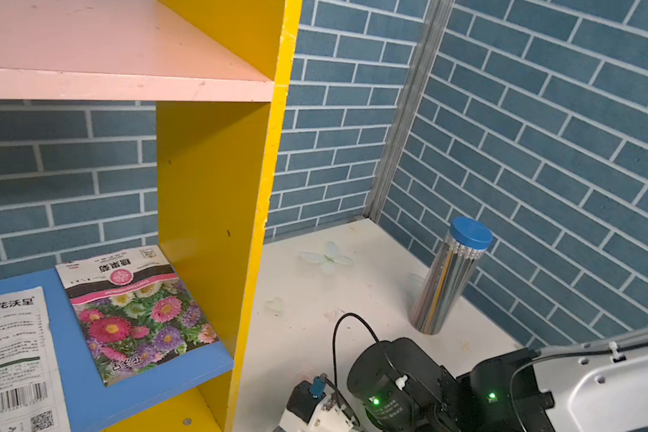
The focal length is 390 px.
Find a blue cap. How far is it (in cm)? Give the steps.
Location: (472, 234)
Opposite edges: (450, 223), (490, 243)
Size in the image = √((490 - 450)² + (243 - 223)²) = 45 px
Actual size ≈ 6.9 cm
Depth = focal length · actual size / size in the image = 390 · 6.9 / 45 = 59.8 cm
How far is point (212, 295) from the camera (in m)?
0.41
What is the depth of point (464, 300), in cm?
82.6
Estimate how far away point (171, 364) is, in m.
0.38
